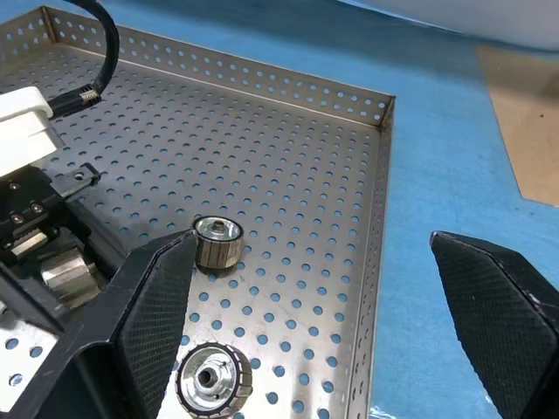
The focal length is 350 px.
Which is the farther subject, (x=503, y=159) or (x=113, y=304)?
(x=503, y=159)

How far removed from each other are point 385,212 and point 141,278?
195 mm

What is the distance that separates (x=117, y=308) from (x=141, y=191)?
0.739 feet

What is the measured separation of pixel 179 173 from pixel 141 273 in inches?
8.99

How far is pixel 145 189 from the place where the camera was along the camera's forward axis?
0.273 meters

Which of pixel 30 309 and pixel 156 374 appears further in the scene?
pixel 30 309

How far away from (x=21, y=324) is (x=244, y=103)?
273mm

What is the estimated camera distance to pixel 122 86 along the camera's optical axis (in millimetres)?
354

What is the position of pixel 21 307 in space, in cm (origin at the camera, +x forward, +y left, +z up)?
(16.7, 12.4, -4.8)

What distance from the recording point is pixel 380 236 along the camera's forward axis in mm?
227

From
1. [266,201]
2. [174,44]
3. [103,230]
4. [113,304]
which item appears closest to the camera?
[113,304]

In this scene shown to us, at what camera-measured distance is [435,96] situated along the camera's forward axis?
0.423 metres

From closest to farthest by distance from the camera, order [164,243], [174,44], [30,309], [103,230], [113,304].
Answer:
[113,304] → [164,243] → [30,309] → [103,230] → [174,44]

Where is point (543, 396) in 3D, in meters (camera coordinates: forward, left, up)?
(0.061, -0.049, -0.034)

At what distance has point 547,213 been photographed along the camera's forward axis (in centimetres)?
31.1

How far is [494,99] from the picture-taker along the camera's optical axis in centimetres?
43.6

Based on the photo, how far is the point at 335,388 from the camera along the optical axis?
7.71 inches

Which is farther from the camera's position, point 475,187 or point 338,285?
point 475,187

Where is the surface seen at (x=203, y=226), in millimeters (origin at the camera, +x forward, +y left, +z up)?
(229, 46, -11)

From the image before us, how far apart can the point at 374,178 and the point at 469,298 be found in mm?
236

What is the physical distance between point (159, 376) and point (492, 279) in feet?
0.247

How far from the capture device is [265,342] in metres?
0.209

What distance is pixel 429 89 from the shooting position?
17.03 inches
